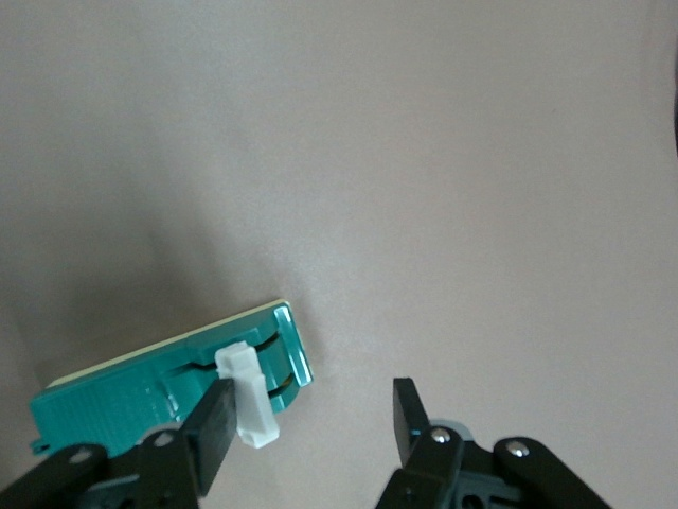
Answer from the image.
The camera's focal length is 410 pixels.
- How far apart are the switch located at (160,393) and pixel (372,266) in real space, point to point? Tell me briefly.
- Estimated: 13.1 cm.
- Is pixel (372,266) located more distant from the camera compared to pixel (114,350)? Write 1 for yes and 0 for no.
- 1
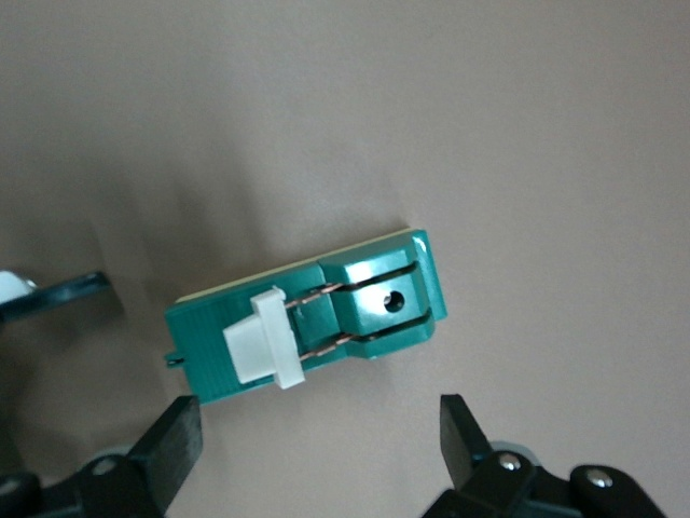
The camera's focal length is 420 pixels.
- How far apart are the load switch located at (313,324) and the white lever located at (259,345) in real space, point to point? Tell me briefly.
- Estimated: 2.6 cm.
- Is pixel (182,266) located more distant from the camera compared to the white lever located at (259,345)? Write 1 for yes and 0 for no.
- 1
